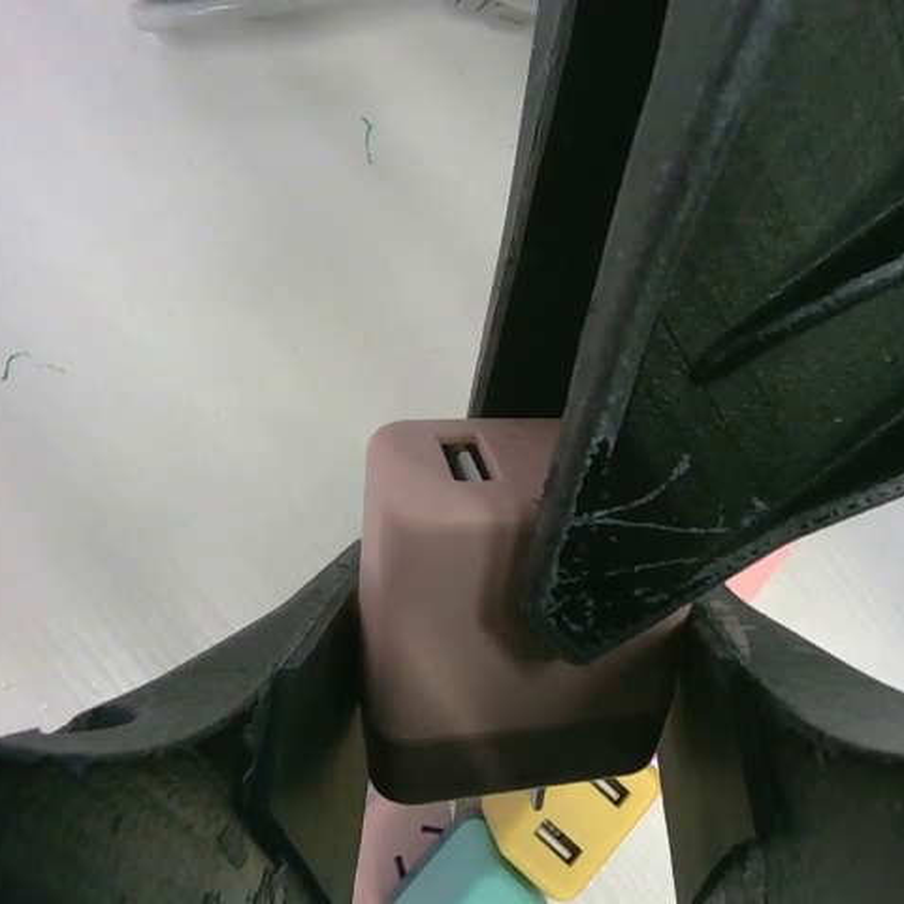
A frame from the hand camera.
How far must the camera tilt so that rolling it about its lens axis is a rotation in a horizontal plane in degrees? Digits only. 8
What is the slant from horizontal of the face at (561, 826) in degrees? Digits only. 4
